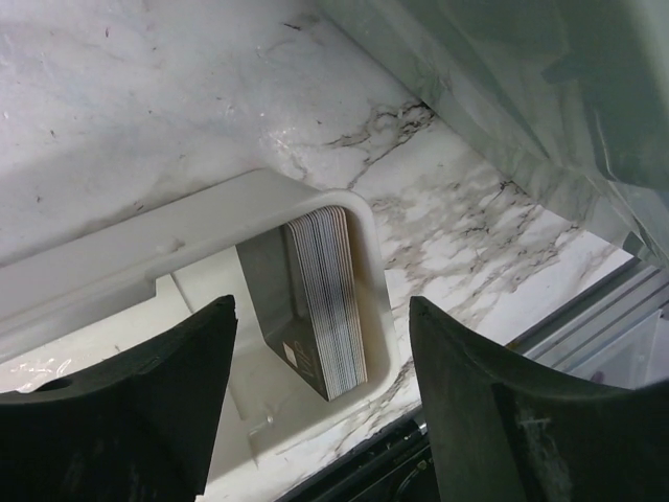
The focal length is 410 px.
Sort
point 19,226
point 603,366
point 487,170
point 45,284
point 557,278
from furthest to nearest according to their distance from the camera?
1. point 603,366
2. point 557,278
3. point 487,170
4. point 19,226
5. point 45,284

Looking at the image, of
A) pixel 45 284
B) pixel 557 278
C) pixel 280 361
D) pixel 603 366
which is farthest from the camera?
pixel 603 366

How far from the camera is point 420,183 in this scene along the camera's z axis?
0.712ft

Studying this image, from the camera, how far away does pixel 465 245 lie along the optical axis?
0.826 feet

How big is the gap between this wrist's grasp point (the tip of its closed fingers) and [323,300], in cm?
0.3

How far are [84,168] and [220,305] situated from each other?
72 millimetres

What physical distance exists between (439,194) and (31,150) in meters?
0.183

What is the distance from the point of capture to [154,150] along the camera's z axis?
0.507 feet

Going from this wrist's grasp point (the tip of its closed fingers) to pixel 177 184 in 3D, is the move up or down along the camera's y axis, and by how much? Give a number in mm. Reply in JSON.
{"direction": "up", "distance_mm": 47}

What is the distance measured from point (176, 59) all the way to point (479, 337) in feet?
0.449

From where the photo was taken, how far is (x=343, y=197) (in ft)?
0.432

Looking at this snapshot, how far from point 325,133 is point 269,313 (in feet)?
0.277

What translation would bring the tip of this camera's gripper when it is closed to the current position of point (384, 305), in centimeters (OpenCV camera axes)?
(2.4, 0.1, 1.1)

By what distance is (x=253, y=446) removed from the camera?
0.529 feet

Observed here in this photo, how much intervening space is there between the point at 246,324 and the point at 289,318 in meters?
0.043

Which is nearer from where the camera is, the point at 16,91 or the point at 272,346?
the point at 16,91

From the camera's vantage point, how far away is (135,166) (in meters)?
0.154

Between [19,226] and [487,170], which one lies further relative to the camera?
[487,170]

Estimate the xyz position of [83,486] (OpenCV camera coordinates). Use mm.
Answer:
(-40, 37, 64)

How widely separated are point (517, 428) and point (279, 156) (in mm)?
145

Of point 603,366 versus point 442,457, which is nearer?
point 442,457

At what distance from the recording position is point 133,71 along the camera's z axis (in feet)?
0.464

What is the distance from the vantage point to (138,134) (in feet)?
0.493

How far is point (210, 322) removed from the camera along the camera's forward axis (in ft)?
0.392

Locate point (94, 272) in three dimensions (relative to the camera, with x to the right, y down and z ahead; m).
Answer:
(-0.071, 0.005, 0.119)

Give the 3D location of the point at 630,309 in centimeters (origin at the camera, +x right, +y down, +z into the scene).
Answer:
(27.8, 5.2, 38.4)

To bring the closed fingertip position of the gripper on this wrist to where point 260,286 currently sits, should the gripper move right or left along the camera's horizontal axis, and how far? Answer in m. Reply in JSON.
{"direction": "left", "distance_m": 0.027}
